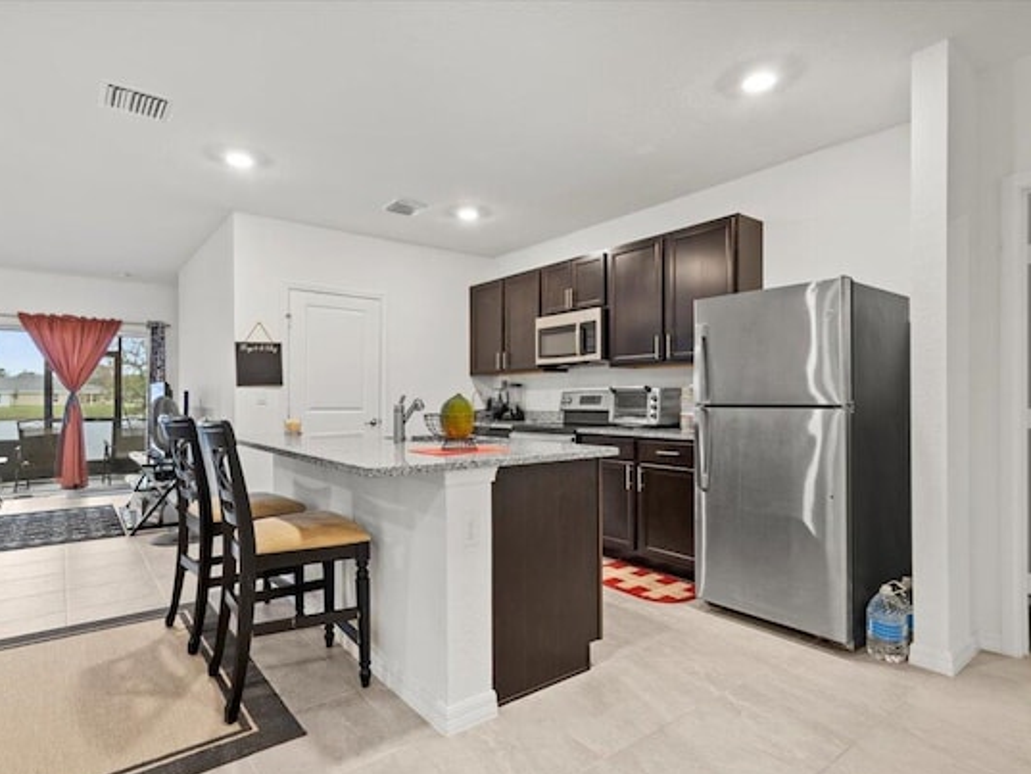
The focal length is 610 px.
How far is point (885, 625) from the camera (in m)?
2.63
